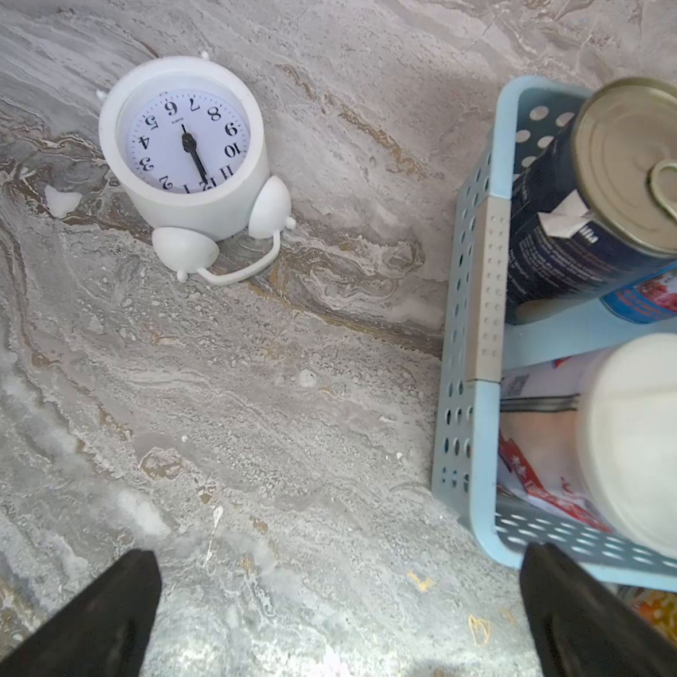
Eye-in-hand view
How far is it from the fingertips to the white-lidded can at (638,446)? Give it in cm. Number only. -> 9.7
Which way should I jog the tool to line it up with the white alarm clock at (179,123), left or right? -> left
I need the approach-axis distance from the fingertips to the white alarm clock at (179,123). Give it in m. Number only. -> 0.187
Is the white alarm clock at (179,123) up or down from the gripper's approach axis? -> up
